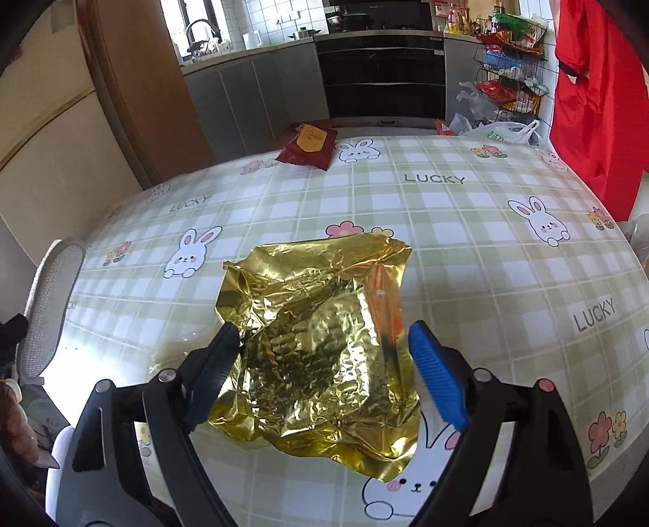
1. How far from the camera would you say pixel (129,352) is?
about 21.0 centimetres
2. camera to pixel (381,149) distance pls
about 40.4 centimetres
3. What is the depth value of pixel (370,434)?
about 9.0 centimetres
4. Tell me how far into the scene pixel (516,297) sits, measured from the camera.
about 18.2 centimetres
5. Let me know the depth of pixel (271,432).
about 9.0 centimetres
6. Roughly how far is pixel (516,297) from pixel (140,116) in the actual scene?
about 103.1 centimetres
